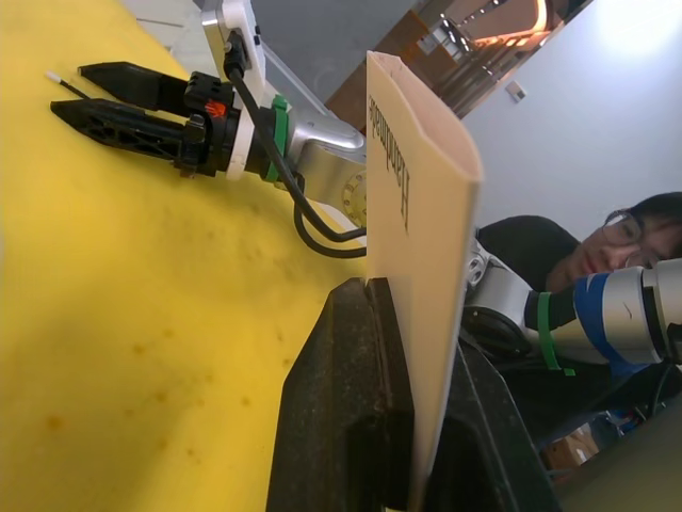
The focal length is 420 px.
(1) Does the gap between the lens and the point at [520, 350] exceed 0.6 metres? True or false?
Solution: false
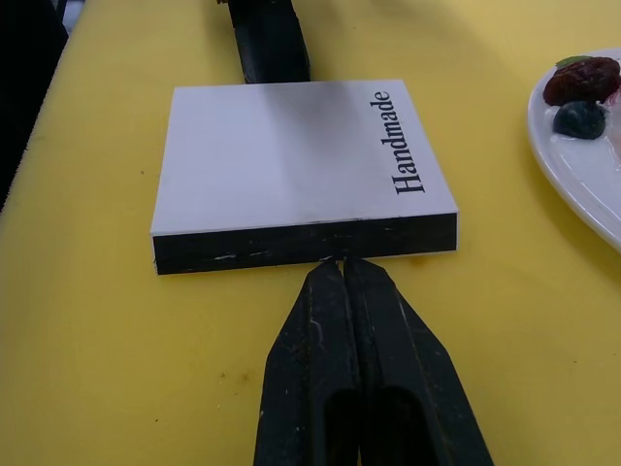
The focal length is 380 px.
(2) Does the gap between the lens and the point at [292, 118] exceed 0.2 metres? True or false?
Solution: false
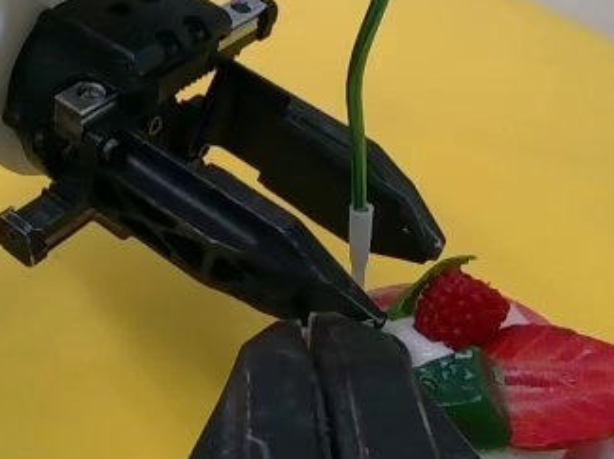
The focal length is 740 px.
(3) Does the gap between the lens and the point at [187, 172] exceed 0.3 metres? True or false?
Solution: false
